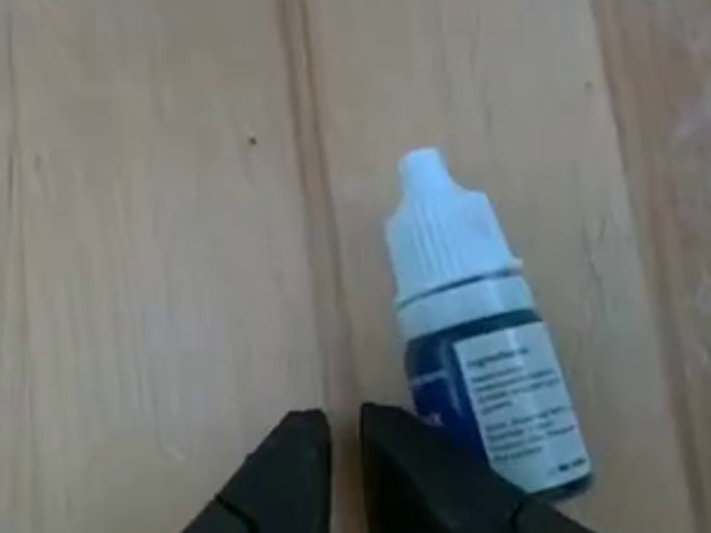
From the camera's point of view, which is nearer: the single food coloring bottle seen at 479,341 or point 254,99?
the single food coloring bottle seen at 479,341
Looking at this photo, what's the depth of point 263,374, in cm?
roughly 11.2 centimetres
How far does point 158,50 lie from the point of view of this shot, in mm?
roughly 122 millimetres
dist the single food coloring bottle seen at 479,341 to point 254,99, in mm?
roughly 52 millimetres
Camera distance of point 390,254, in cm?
roughly 11.2 centimetres
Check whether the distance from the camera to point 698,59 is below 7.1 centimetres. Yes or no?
no
